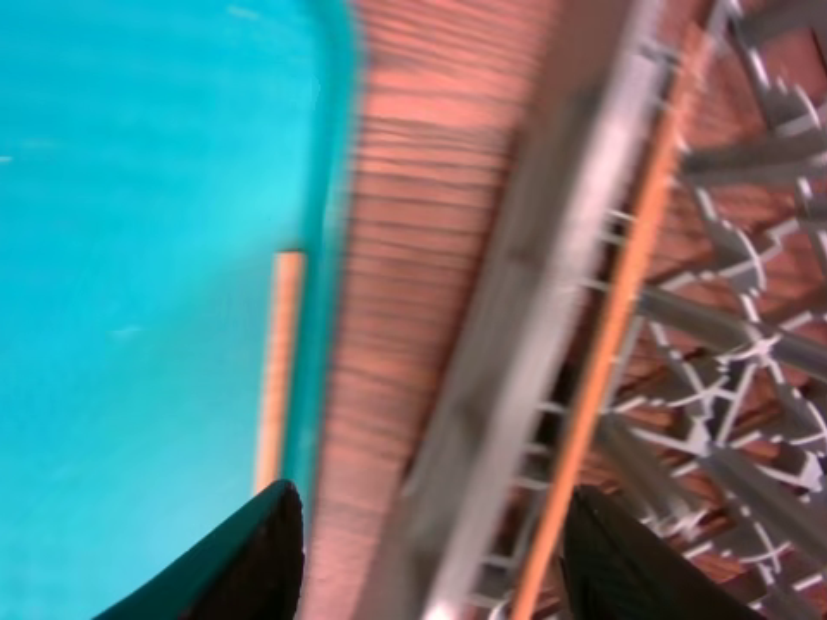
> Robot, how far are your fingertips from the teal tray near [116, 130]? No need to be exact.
Something like 0.20m.
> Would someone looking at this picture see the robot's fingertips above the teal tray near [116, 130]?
No.
